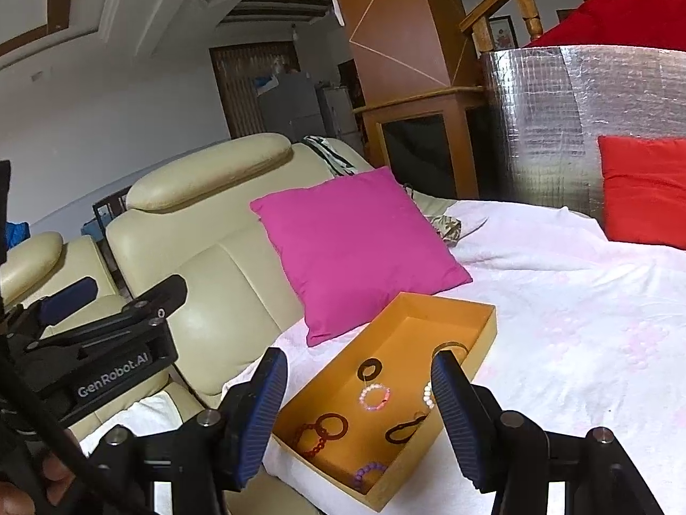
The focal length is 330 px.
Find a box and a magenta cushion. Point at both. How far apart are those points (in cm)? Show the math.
Box: pixel (403, 337), depth ≈ 59.8 cm
Magenta cushion: pixel (353, 243), depth ≈ 68.9 cm
Gap in the image plane ≈ 20.4 cm
Depth gap = 68.9 - 59.8 = 9.1 cm
Total distance = √(gap in the image plane² + depth gap²) = √(20.4² + 9.1²) = 22.3 cm
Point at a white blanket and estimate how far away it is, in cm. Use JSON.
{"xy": [156, 414], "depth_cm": 54.1}
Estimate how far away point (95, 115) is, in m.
2.64
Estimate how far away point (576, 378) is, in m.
0.39
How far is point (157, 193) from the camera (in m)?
0.69
